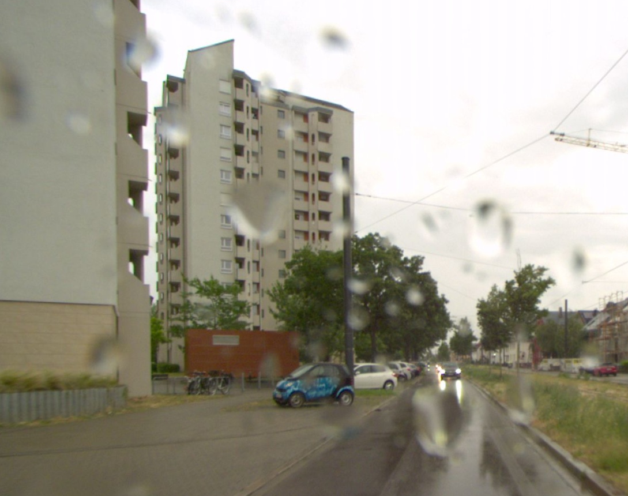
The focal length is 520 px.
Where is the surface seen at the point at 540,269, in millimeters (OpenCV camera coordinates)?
(9669, 671, 21260)

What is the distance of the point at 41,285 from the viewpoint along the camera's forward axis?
1791 centimetres

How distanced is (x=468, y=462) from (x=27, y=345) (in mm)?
14141

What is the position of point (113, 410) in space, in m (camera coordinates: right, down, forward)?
(-5.56, 4.79, 16.61)

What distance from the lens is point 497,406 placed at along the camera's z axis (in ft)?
54.7

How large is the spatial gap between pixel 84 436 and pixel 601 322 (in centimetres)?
7347

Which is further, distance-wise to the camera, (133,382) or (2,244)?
(133,382)

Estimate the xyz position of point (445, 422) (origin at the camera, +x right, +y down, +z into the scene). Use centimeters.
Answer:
(345, 453, 1305)

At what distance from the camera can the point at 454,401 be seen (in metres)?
19.8

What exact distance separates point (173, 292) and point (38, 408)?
55.3m

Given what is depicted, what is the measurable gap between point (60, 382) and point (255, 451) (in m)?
7.31

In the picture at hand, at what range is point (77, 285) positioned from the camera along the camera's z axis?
714 inches

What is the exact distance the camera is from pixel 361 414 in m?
16.3

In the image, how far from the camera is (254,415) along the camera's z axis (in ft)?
52.8

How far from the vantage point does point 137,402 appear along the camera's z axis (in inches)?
814

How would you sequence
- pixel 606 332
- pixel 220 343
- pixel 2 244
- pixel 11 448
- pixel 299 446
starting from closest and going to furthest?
pixel 299 446 → pixel 11 448 → pixel 2 244 → pixel 220 343 → pixel 606 332

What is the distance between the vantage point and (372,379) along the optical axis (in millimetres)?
26799

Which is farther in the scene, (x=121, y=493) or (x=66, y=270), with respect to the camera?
(x=66, y=270)

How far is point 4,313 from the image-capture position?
57.6ft

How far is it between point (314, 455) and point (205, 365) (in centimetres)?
3043

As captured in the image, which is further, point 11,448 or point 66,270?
point 66,270

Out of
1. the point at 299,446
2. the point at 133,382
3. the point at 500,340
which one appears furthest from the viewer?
the point at 500,340

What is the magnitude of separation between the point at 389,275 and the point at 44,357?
78.1ft
